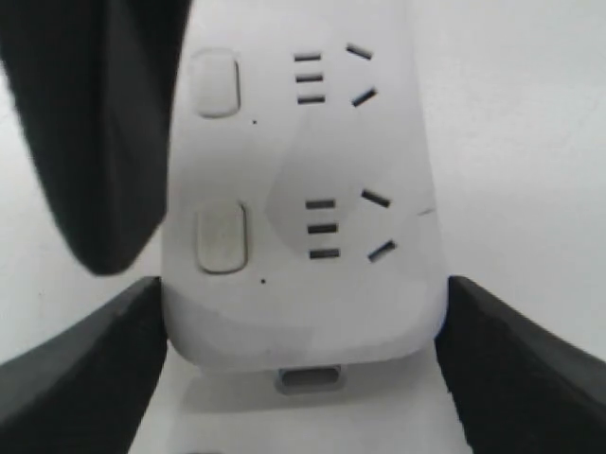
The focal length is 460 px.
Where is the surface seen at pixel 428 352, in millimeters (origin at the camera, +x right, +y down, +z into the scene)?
(25, 29, 93)

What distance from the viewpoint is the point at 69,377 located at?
7.2 cm

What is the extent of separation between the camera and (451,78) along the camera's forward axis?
6.21 inches

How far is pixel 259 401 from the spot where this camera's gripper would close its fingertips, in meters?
0.03

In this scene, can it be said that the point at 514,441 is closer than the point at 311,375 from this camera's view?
Yes

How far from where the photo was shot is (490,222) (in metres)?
0.14

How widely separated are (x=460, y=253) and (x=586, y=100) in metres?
0.07

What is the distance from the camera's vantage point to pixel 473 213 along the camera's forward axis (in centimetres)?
14.5

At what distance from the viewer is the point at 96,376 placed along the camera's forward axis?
0.07 meters

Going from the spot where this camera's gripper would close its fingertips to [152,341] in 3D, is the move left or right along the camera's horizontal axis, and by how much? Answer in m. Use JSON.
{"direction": "left", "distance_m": 0.028}

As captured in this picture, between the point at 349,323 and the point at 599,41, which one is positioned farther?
the point at 599,41

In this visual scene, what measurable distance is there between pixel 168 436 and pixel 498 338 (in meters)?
0.06

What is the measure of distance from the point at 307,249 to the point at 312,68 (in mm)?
49

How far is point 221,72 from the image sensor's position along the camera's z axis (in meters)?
0.13

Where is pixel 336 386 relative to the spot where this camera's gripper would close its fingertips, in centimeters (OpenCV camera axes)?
(0.8, 1.8, 0.9)

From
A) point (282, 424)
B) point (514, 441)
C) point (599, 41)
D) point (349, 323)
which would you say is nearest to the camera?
point (514, 441)

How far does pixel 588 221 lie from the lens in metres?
0.14

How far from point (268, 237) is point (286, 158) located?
0.069 ft

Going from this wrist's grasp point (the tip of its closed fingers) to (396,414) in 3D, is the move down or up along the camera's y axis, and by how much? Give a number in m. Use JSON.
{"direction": "down", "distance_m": 0.025}

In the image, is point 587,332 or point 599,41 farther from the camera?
point 599,41

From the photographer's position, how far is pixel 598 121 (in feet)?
0.50

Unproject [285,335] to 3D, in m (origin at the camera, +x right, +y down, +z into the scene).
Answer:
(-0.004, 0.030, 0.106)

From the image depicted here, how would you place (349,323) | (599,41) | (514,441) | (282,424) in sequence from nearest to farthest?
1. (514,441)
2. (349,323)
3. (282,424)
4. (599,41)

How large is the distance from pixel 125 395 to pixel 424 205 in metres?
0.08

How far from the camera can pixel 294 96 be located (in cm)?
12.4

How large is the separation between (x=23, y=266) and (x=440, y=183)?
13.0 centimetres

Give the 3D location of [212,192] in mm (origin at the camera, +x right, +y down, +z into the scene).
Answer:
(-22, -3, 116)
